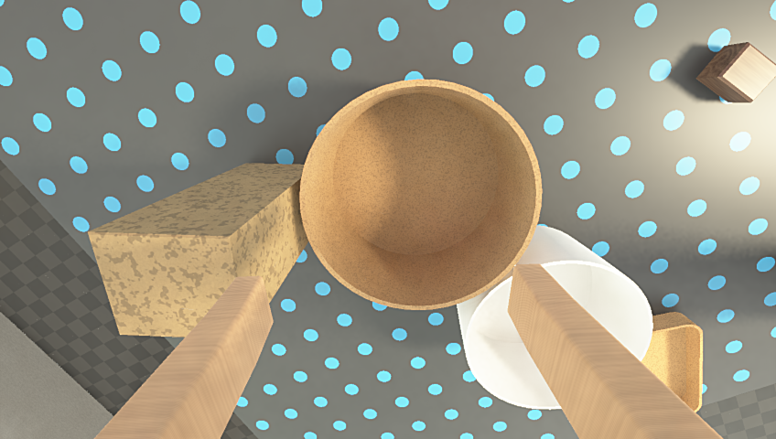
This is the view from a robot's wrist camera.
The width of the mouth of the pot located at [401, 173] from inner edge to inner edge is 0.14 meters.
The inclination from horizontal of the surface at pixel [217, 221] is 90°.
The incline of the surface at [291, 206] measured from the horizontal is 90°.
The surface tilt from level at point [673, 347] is 0°.
